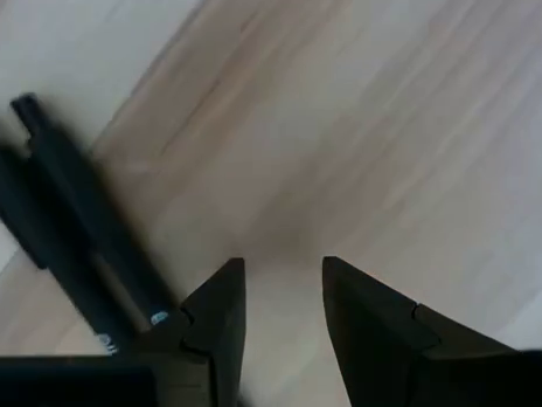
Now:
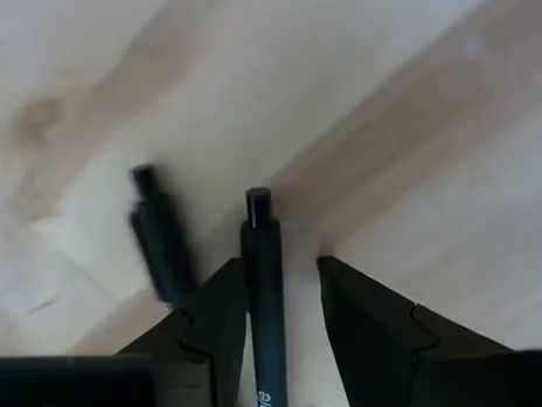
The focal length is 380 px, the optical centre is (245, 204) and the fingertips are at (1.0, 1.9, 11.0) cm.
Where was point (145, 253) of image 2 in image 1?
[3, 218]
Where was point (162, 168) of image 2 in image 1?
out of view
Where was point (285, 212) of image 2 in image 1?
[120, 152]
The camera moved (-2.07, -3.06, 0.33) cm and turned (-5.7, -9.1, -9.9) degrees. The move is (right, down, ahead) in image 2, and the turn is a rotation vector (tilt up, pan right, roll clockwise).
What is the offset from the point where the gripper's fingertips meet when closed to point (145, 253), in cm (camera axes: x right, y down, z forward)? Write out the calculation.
In image 1: (3, 218)
Lens distortion: small
Without the rotation = (3, 218) rotated by (5.7, 9.1, 9.9) degrees = (83, 147)
Disparity in y = 147 - 253 = -106 px
Pixels from centre = 147 - 204 = -57 px
Depth = (focal length * move down - pixels from centre * move ahead) / disparity = (380 * (-3.06) - (-57) * 0.33) / (-106) = (-1162.8 - (-18.81)) / (-106) = -1143.99 / (-106) = 10.8 cm
Right of the camera = (x - centre x) * depth / focal length = (145 - 245) * 10.8 / 380 = -2.8 cm
Down from the camera = (y - centre y) * depth / focal length = (253 - 204) * 10.8 / 380 = 1.4 cm
From the fingertips = (right, down, depth) - fingertips = (-2.8, 1.4, 10.8) - (1.0, 1.9, 11.0) = (-3.8, -0.5, -0.2) cm
Between the fingers? maybe
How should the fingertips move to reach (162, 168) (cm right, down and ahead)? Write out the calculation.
In image 1: out of view, so can't triangulate
Depth by eye ~ 9.7 cm
Right of the camera = (x - centre x) * depth / focal length = (162 - 245) * 9.7 / 380 = -2.1 cm
Down from the camera = (y - centre y) * depth / focal length = (168 - 204) * 9.7 / 380 = -0.9 cm
From the fingertips = (right, down, depth) - fingertips = (-2.1, -0.9, 9.7) - (1.0, 1.9, 11.0) = (-3.1, -2.8, -1.3) cm
Between the fingers? no
